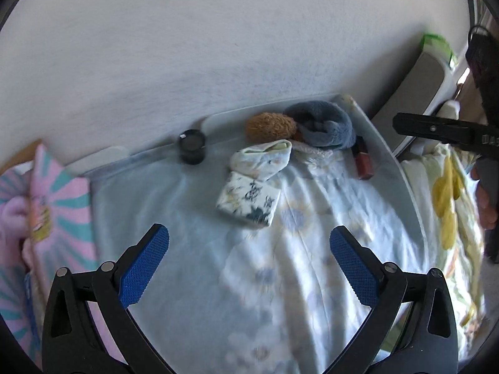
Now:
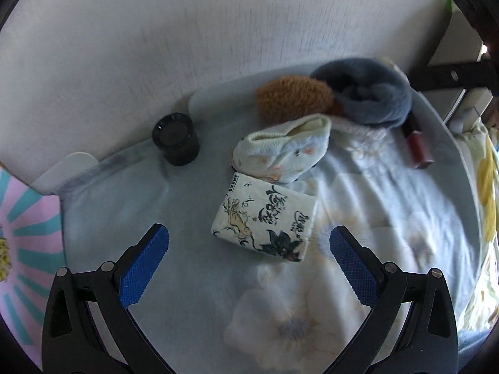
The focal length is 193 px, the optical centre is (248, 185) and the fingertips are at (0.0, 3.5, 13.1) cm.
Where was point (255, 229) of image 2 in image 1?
[242, 204]
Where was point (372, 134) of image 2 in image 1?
[321, 153]
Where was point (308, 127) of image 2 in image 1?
[277, 147]
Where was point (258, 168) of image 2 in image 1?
[246, 169]
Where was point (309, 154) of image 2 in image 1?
[277, 163]
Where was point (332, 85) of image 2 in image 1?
[297, 120]
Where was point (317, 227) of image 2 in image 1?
[280, 208]
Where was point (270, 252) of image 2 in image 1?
[251, 218]
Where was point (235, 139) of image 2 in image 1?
[231, 151]
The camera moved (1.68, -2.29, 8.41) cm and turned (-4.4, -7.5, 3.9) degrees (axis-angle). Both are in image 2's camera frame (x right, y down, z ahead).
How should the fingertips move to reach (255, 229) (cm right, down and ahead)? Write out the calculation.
Match in image 1: (242, 204)
Lens distortion: small
Without the rotation = (242, 204) rotated by (4.4, 7.5, -3.9) degrees = (268, 189)
Shift in y = 189 - 229 = -40 px
Pixels from centre = 189 - 185 = 4 px
Depth = (focal length * move down - pixels from centre * move ahead) / shift = (193 * (-2.29) - 4 * 8.41) / (-40) = (-441.97 - 33.64) / (-40) = -475.61 / (-40) = 11.9 cm
Right of the camera = (x - centre x) * depth / focal length = (255 - 248) * 11.9 / 193 = 0.4 cm
Down from the camera = (y - centre y) * depth / focal length = (229 - 185) * 11.9 / 193 = 2.7 cm
From the fingertips = (right, down, depth) - fingertips = (0.4, 2.7, 11.9) - (0.0, 3.5, 13.1) = (0.4, -0.8, -1.2) cm
Between the fingers? yes
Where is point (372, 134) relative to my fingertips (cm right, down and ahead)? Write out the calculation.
Match in image 1: (321, 153)
Lens distortion: too large to triangulate
Depth by eye ≈ 14.7 cm
Right of the camera ≈ 11.4 cm
Down from the camera ≈ -4.7 cm
From the fingertips = (right, down, depth) - fingertips = (11.4, -4.7, 14.7) - (0.0, 3.5, 13.1) = (11.4, -8.2, 1.6) cm
Between the fingers? no
